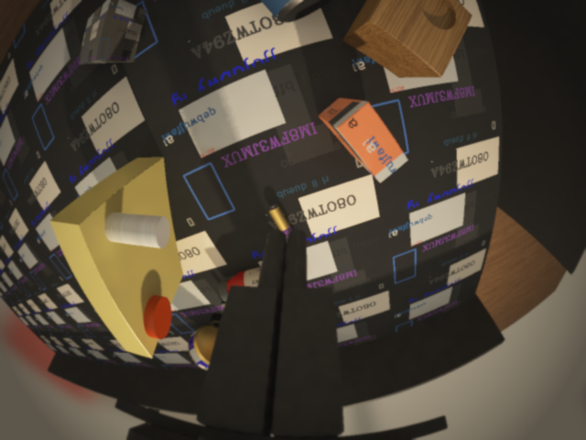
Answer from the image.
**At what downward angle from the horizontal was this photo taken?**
59°

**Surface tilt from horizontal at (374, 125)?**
0°

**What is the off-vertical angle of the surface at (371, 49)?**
0°

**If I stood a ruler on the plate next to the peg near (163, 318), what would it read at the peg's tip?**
1.3 centimetres

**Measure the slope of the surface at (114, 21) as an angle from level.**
90°

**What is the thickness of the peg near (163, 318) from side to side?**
5.1 centimetres

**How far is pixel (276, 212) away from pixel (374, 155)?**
13.5 centimetres

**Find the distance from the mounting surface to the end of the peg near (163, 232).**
5.0 centimetres

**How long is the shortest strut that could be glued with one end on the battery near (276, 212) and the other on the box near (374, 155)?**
9.8 centimetres

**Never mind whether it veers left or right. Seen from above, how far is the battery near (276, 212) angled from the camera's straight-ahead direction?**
20°

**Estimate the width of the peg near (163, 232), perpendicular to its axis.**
2.4 centimetres

